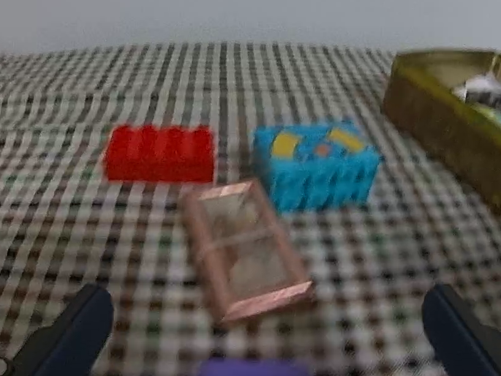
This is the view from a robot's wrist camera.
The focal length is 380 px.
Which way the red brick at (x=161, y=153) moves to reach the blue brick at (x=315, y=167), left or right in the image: right.
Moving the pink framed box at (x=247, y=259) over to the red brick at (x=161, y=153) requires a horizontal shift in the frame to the left.
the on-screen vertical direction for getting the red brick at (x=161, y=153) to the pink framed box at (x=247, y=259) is down
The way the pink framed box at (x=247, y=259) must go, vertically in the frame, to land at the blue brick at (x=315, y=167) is up.
